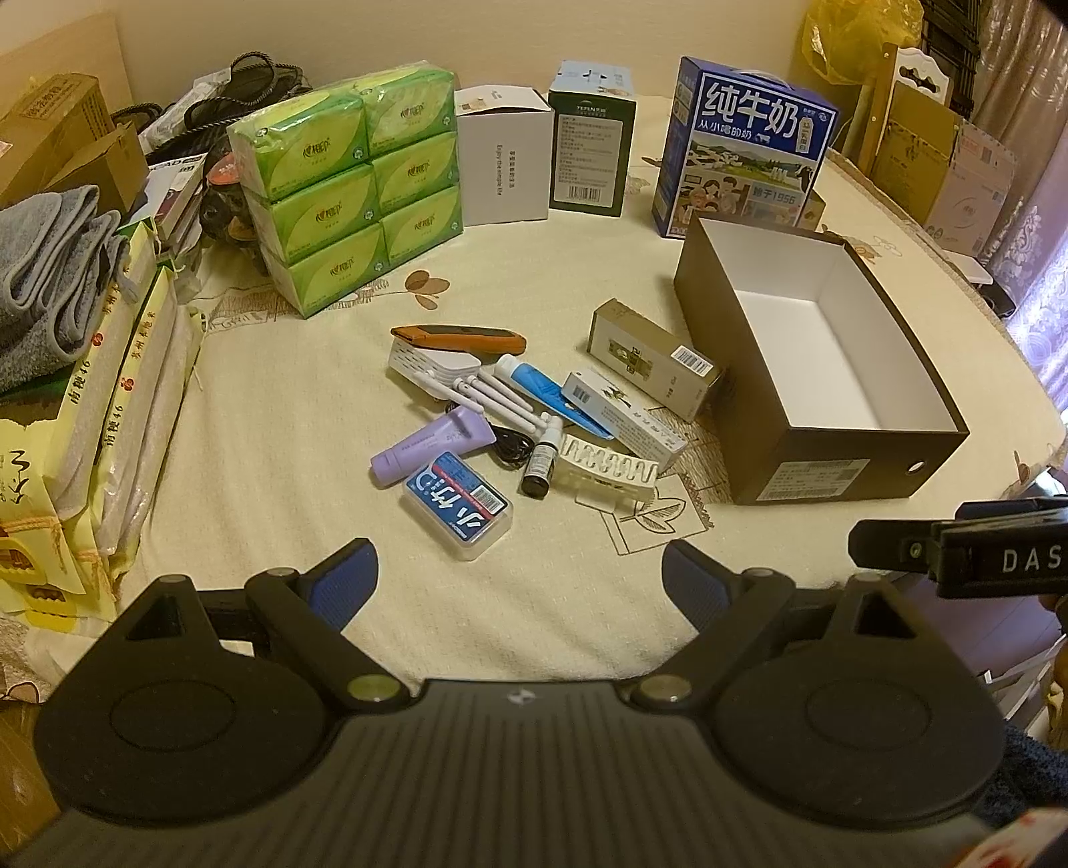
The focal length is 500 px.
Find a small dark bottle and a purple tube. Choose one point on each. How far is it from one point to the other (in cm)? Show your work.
Small dark bottle: pixel (538, 468), depth ≈ 42.9 cm
Purple tube: pixel (432, 443), depth ≈ 43.8 cm
Difference in the image plane ≈ 9.6 cm
Depth difference = 43.8 - 42.9 = 0.9 cm
Distance = √(difference in the image plane² + depth difference²) = √(9.6² + 0.9²) = 9.6 cm
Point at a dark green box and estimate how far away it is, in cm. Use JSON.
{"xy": [591, 151], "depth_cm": 66.3}
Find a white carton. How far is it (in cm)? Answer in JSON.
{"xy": [625, 412], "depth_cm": 45.1}
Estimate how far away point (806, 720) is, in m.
0.048
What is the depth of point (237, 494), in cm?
42.5
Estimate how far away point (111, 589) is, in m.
0.336
